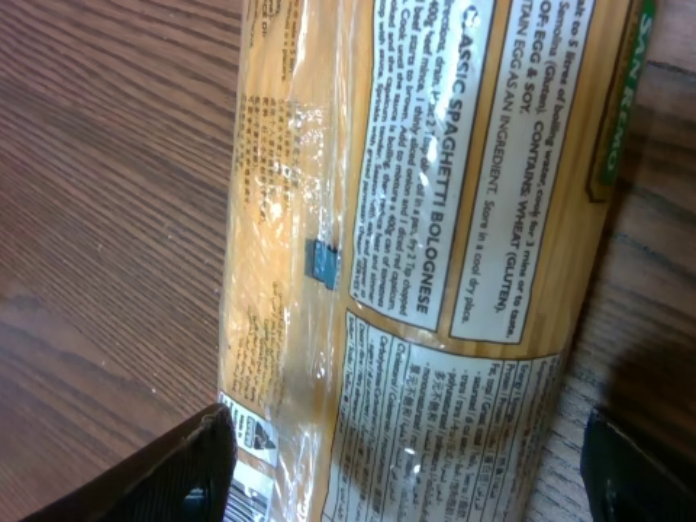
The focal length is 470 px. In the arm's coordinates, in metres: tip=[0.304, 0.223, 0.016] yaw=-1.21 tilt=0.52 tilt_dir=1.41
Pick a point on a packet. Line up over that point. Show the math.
Packet: at (434, 110)
Where the gripper would land: (405, 431)
Gap right in the image: about 0.010 m
Gap up in the image: about 0.060 m
Image right, in the arm's axes = (cos(yaw), sin(yaw)) = (cos(-1.21), sin(-1.21)) = (0.353, -0.936)
Image up, in the arm's axes = (-sin(yaw), cos(yaw)) = (0.936, 0.353)
Move = gap right * image right + gap up * image up = 0.010 * (0.353, -0.936) + 0.060 * (0.936, 0.353) = (0.060, 0.012) m
New position = tip + move = (0.304, 0.223) + (0.060, 0.012) = (0.364, 0.235) m
Distance to move = sqrt(0.060^2 + 0.012^2) = 0.061 m
Lined up to begin with (within 0.02 m)? 0.061 >= 0.02, so no
